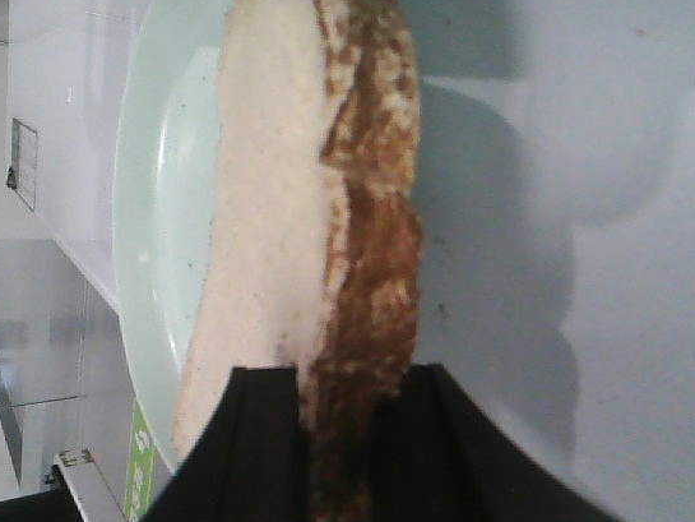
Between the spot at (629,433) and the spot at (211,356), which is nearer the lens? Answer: spot at (629,433)
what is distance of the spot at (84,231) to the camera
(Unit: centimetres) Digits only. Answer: 41.3
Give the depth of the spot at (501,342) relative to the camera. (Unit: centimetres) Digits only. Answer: 13.9
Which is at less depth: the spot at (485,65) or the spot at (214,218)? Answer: spot at (485,65)
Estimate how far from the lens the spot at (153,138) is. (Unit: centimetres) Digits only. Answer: 27.1
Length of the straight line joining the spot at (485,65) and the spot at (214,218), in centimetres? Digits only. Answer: 8.5
